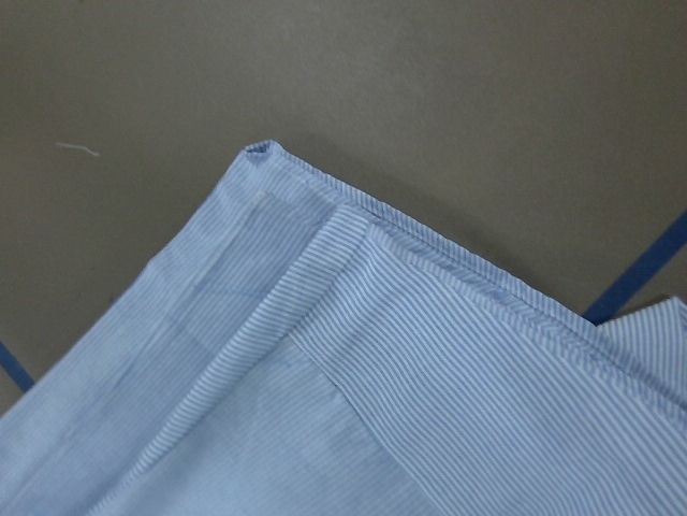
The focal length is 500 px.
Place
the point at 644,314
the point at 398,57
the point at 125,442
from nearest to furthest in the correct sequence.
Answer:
the point at 644,314 → the point at 398,57 → the point at 125,442

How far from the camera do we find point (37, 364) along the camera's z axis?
0.285 meters

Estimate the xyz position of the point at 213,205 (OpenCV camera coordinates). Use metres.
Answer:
(-0.069, -0.026, 0.259)

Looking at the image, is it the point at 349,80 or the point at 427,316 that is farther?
the point at 349,80

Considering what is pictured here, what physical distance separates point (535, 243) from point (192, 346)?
0.177 meters

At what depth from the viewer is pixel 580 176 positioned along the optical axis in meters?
0.224

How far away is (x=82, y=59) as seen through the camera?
287 millimetres

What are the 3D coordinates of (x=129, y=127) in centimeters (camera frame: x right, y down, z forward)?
(-12.1, -7.2, 27.8)

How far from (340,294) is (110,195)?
146mm

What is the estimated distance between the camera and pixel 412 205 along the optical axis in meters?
0.241

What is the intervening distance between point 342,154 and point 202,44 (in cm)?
10.2

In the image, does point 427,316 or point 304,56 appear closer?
point 427,316

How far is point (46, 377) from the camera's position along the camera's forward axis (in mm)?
276

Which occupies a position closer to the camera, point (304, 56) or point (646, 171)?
point (646, 171)

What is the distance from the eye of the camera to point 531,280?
8.91 inches

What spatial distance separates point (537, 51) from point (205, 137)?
0.563 ft

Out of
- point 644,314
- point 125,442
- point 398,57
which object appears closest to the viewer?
point 644,314

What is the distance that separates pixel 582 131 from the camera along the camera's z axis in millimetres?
225

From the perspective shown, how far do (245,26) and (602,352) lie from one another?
0.237m

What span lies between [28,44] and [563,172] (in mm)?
310

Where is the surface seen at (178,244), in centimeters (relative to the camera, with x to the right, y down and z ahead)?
(-8.8, -0.6, 26.3)

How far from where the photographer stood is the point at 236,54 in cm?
26.6

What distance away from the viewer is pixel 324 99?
25.4cm
